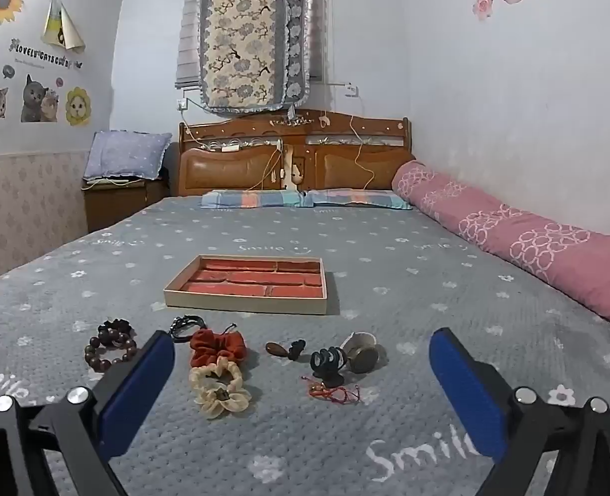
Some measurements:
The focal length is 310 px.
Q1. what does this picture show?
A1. it shows a bedroom with a big grey patterned bed, where some hair accessories and a beaded bracelet sit in front of an open box.

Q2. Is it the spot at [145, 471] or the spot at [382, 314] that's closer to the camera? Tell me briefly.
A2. The spot at [145, 471] is the nearer one.

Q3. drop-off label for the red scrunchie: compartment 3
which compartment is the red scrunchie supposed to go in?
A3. it should go in compartment 3.

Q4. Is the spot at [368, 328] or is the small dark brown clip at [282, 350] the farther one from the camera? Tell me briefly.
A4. It's the spot at [368, 328].

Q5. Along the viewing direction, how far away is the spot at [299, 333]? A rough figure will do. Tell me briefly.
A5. Approximately 21 inches.

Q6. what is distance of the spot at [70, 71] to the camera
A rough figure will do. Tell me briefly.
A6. 58 inches or so.

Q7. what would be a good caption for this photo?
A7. a gripper reaches over a bed with small accessories and a shallow box laid out on it.

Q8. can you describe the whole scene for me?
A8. a large bed with a grey floral cover and a brown headboard fills most of the room, with a long pink cushion along the right side. a shallow box with a red inside sits on the bed, and scrunchies, clips and a beaded bracelet are spread out in front of it. two gripper fingers with blue pads come in from the bottom corners.

